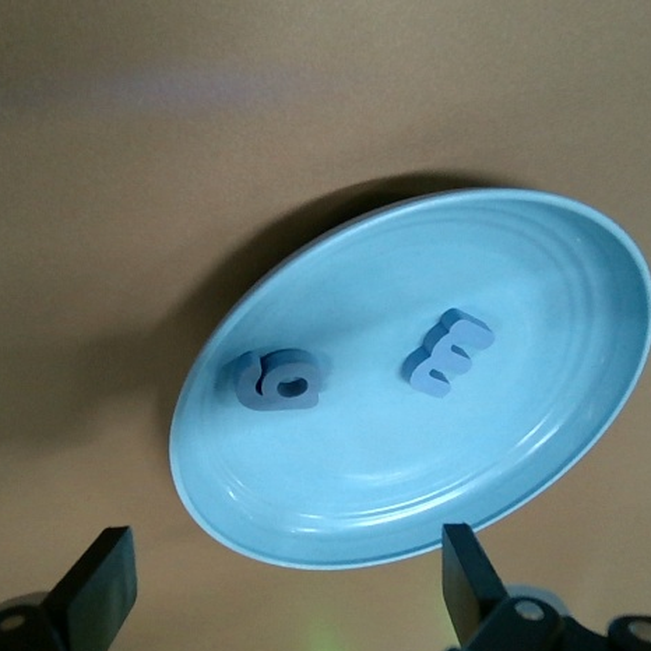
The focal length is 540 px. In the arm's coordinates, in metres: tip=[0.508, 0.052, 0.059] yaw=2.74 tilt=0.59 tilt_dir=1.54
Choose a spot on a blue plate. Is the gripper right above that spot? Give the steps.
Blue plate: at (505, 463)
Spot straight below the gripper: (262, 412)
Error right in the picture ~ 0.115 m
Error up in the picture ~ -0.064 m
Picture right, in the arm's axes = (cos(yaw), sin(yaw)) = (cos(2.74), sin(2.74)) = (-0.920, 0.391)
Picture up, in the arm's axes = (-sin(yaw), cos(yaw)) = (-0.391, -0.920)
Move = error right * picture right + error up * picture up = 0.115 * (-0.920, 0.391) + (-0.064) * (-0.391, -0.920) = (-0.081, 0.104) m
New position = tip + move = (0.508, 0.052) + (-0.081, 0.104) = (0.427, 0.156) m
Length of the move = sqrt((-0.081)**2 + 0.104**2) = 0.132 m
Lined up (within 0.02 m)? 0.132 >= 0.02, so no
